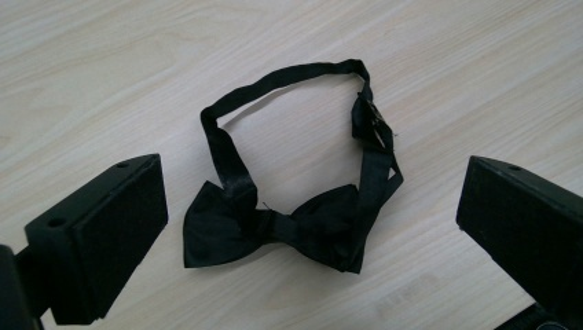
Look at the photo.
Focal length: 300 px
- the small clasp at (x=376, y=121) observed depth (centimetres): 17.1
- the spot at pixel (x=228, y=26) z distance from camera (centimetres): 20.2
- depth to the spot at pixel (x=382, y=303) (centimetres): 16.7
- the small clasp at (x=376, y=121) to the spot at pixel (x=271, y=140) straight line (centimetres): 6.3
